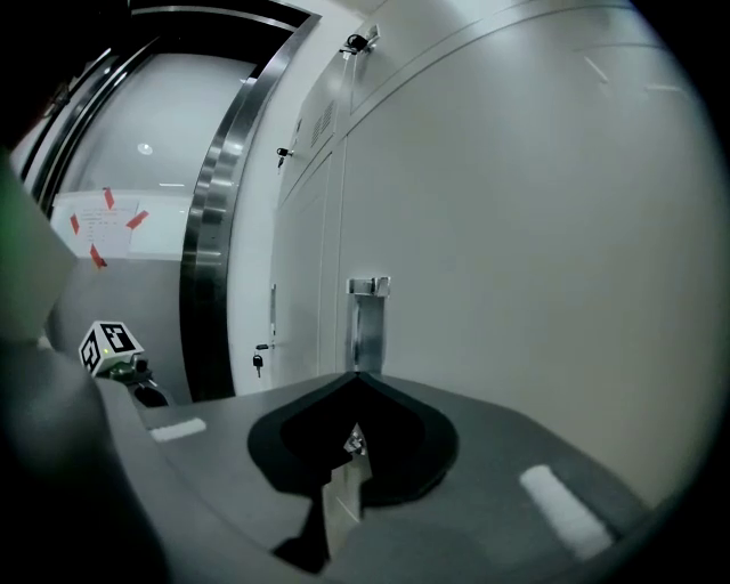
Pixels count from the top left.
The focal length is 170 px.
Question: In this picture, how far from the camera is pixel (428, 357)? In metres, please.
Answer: About 0.072m

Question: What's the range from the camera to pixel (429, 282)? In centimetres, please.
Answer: About 7.4cm

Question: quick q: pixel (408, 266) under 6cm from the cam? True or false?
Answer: False

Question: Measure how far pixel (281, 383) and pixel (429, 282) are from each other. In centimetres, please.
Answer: About 36.0cm

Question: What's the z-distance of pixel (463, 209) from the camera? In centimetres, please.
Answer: About 6.1cm

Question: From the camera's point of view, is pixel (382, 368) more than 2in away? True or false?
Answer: True

